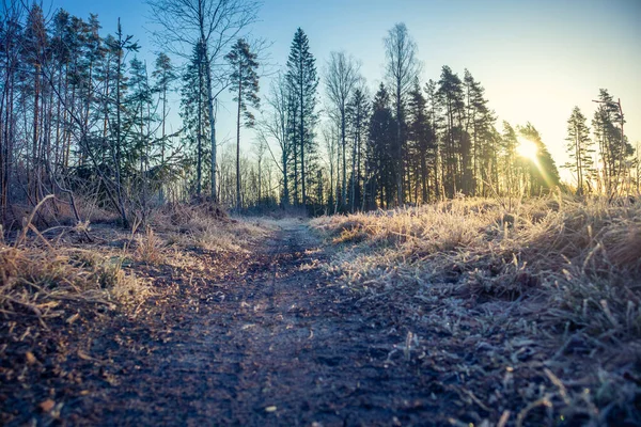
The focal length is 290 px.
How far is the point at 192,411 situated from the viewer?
122 centimetres

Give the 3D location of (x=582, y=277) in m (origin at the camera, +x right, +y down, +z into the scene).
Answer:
(1.68, 0.41, 1.89)

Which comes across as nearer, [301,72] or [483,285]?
[483,285]

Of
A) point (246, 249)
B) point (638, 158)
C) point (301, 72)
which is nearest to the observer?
point (638, 158)

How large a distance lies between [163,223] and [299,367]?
572cm

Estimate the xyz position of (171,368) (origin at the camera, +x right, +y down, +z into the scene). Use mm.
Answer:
(-792, 826, 1562)

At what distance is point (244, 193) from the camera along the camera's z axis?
4294cm

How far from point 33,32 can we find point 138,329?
4.23 m

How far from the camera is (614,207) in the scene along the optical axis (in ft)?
8.63

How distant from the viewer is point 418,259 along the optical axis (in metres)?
3.43

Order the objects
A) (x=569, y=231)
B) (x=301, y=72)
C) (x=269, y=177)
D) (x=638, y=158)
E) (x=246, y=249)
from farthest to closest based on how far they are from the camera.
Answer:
(x=269, y=177), (x=301, y=72), (x=246, y=249), (x=638, y=158), (x=569, y=231)

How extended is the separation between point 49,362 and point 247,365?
0.95 m

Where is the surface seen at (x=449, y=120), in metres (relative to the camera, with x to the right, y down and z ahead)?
(12.93, -9.39, 29.55)

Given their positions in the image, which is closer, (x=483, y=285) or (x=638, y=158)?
(x=483, y=285)

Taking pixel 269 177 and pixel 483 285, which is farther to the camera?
pixel 269 177

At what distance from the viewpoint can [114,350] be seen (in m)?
1.68

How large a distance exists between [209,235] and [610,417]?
618 cm

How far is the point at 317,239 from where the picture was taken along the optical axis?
864cm

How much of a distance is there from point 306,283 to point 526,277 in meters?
2.23

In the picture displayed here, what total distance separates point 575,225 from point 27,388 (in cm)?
391

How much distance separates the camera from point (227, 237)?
6.96 m

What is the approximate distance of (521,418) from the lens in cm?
101

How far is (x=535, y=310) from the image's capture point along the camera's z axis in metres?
1.87
